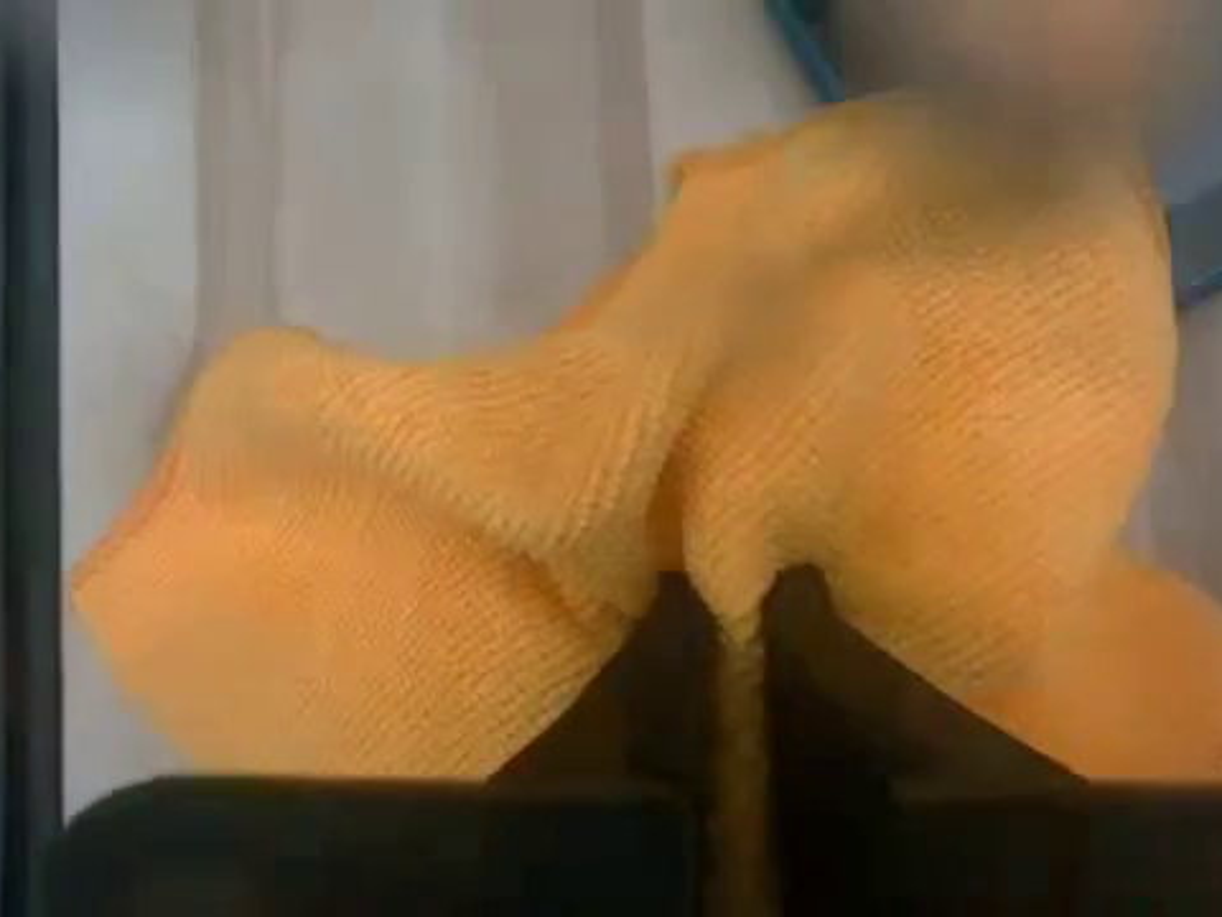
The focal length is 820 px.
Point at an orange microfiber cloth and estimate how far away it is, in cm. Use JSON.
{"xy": [854, 385], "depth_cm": 9.3}
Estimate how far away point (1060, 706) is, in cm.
9.9
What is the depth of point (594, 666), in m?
0.096
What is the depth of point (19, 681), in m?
0.173
